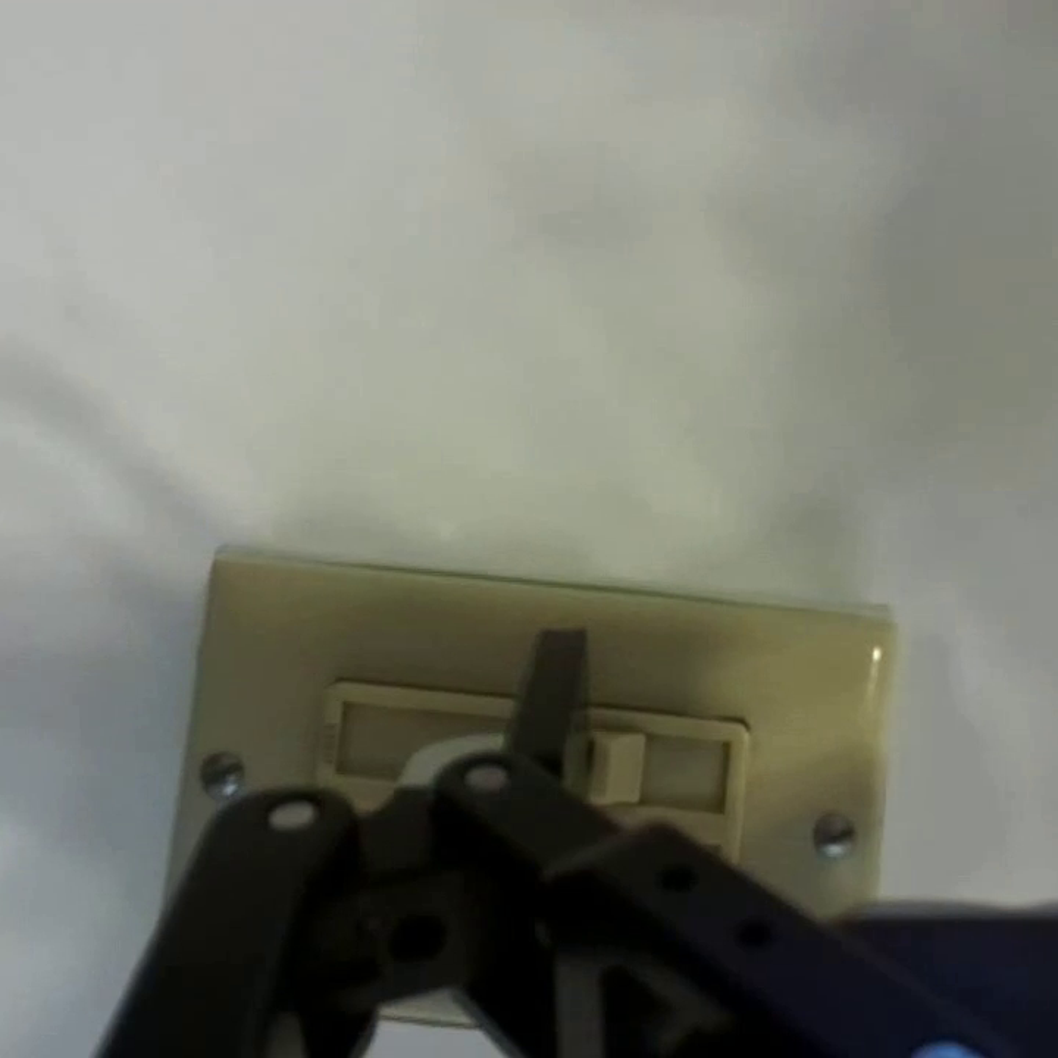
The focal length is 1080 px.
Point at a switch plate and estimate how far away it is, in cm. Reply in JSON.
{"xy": [808, 667], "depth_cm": 17.6}
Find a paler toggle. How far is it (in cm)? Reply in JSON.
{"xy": [617, 767], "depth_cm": 17.2}
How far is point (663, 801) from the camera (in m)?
0.175
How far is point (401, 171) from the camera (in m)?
0.214
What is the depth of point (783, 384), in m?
0.214
